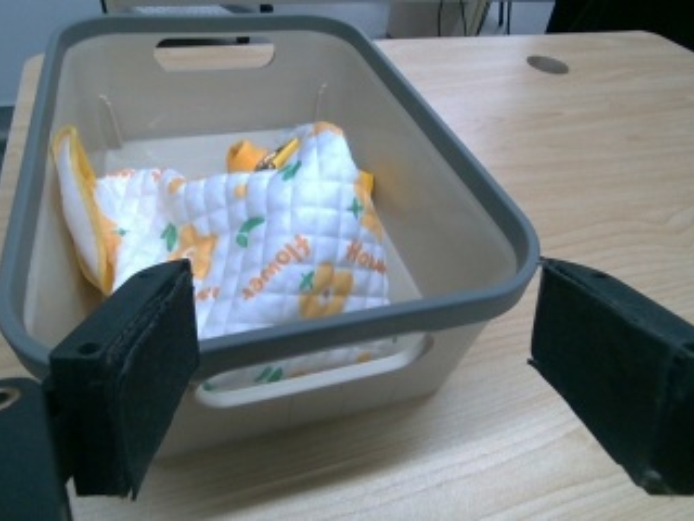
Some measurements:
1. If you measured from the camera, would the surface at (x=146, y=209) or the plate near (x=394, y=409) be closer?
No plate visible.
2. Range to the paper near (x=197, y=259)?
No paper in view.
3. Judging from the image, how far is the surface at (x=302, y=315) from the crumpled white quilted cloth near (x=276, y=231)?
3.4 cm.
4. What's the depth of the surface at (x=148, y=257) in this frame?
21.0 cm.
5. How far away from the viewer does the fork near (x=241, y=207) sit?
Fork not found.
